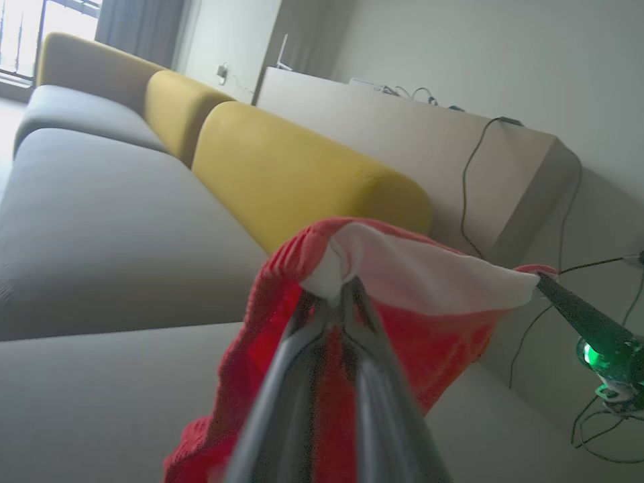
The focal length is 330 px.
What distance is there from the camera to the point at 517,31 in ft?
3.49

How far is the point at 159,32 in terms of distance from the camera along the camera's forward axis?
3.11 m

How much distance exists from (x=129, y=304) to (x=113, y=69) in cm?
241.9

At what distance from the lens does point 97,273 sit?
56.2cm

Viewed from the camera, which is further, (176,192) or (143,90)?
(143,90)

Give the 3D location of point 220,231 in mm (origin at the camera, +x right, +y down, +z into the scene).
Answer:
(-270, -25, 885)

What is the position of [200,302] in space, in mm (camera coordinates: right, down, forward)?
(-243, 124, 660)

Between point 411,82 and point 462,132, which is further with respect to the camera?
point 411,82

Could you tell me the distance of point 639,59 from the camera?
80.1cm

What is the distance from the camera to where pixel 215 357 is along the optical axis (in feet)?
1.42

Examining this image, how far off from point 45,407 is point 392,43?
1.68m

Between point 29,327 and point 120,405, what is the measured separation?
0.29 m

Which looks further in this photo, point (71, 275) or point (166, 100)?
point (166, 100)

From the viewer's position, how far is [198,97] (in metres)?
1.65

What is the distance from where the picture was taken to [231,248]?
822 millimetres

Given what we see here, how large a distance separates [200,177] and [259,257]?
78.4 cm

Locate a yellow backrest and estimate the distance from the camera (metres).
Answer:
(304, 174), 0.925 metres

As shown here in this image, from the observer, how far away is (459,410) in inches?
20.38
